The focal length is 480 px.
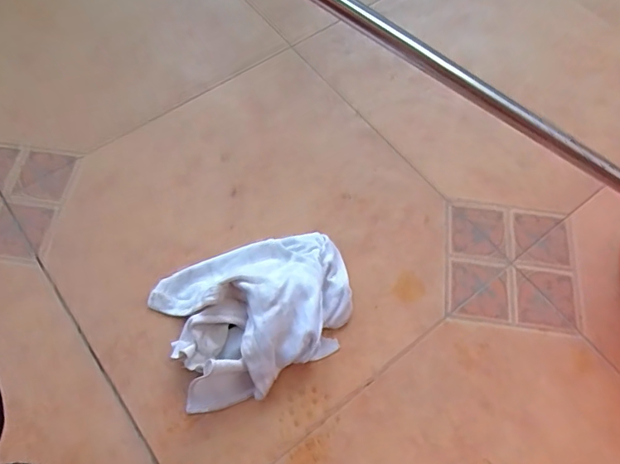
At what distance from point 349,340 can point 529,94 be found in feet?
1.670

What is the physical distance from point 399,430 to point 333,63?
562mm

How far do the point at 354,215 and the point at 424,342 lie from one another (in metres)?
0.194

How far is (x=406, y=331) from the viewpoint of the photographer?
60.3 cm

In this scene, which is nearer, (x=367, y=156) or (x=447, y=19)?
(x=367, y=156)

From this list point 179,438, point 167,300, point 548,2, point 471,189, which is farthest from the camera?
point 548,2

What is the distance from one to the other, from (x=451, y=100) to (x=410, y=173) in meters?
0.163

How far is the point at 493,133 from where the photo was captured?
73.2 centimetres

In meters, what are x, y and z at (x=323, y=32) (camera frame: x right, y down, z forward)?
(0.023, -0.339, 0.814)

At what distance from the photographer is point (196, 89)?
2.520 ft

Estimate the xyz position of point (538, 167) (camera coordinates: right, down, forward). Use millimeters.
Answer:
(342, -96, 717)

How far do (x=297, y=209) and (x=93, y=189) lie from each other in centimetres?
29.3

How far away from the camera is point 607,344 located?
601 mm

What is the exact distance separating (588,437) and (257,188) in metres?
0.516

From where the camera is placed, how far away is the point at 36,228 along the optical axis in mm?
654

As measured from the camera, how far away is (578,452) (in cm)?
54.7

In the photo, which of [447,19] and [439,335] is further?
[447,19]

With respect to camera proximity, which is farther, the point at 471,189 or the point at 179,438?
the point at 471,189

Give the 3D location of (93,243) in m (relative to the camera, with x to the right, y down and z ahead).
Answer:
(-0.291, 0.015, 0.643)

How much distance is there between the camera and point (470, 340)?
60.2 cm

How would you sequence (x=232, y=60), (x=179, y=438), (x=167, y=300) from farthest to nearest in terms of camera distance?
(x=232, y=60)
(x=167, y=300)
(x=179, y=438)

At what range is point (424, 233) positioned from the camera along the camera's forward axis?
0.661 meters

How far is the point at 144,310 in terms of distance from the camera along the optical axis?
60.0 centimetres
